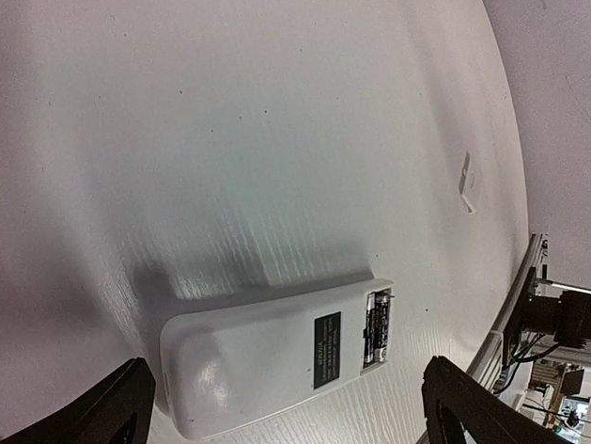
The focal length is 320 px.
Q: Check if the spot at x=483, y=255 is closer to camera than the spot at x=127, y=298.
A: no
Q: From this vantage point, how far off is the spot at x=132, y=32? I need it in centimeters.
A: about 9.9cm
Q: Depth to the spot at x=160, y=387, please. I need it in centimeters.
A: about 11.0cm
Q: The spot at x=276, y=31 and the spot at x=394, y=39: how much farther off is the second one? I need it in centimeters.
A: about 6.4cm
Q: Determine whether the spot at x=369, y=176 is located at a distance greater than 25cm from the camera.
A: no
